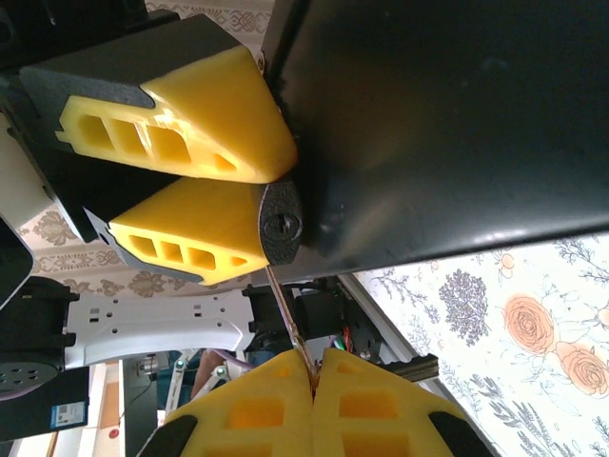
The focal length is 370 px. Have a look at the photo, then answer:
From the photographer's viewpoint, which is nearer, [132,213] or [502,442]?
[132,213]

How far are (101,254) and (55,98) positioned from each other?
66.9 cm

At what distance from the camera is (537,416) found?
0.248m

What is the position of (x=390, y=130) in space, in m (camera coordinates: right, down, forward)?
(0.014, -0.017, 0.064)

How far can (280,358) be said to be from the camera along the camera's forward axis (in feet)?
0.282

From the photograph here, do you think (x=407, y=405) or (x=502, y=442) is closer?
(x=407, y=405)

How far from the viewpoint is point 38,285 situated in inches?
14.47

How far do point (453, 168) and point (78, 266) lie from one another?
30.16 inches

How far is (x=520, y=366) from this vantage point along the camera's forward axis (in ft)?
0.842

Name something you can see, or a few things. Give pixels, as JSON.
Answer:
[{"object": "key", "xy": [284, 307]}]

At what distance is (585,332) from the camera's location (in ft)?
0.695

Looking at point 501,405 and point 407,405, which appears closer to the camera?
point 407,405

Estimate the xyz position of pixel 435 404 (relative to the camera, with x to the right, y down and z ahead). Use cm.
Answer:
(2.3, 3.1, 6.5)

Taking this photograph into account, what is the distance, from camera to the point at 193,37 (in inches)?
4.21

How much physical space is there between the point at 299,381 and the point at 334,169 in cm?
4.8

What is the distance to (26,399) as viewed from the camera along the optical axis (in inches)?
30.87

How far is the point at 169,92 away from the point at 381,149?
0.053m

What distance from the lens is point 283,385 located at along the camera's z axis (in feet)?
0.242
